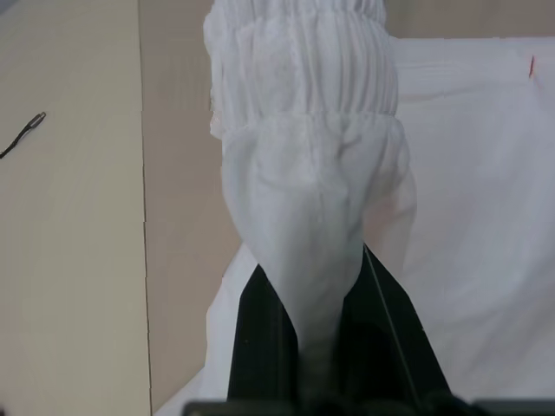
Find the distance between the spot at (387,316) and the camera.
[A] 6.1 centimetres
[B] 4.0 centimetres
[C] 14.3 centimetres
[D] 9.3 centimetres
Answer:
[A] 6.1 centimetres
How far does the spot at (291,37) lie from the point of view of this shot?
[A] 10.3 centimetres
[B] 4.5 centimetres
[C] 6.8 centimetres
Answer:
[C] 6.8 centimetres
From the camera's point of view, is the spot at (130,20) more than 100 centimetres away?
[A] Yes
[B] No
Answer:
[B] No
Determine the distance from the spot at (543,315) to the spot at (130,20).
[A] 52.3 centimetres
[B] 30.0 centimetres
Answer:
[A] 52.3 centimetres
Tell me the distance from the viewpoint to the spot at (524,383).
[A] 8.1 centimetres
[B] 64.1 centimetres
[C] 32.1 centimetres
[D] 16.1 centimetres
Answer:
[D] 16.1 centimetres
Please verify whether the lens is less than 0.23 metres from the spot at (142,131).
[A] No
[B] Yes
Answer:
[A] No
